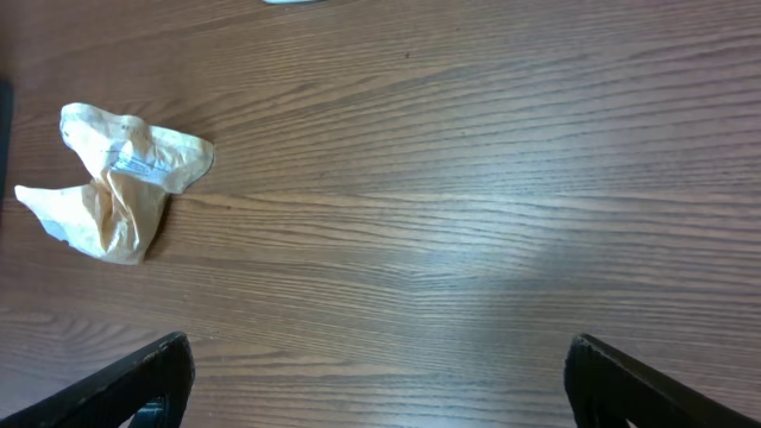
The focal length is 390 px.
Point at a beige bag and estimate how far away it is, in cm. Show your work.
Location: (144, 161)
Opposite edges: (72, 245), (144, 123)
Size in the image = sqrt((144 - 72)**2 + (245 - 123)**2) = 142 px
Actual size ~ 16.6 cm
Depth = focal length * actual size / size in the image = 390 * 16.6 / 142 = 45.6 cm
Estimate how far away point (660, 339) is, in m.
0.293
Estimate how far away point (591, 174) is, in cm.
31.8
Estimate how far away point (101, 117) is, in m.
0.407
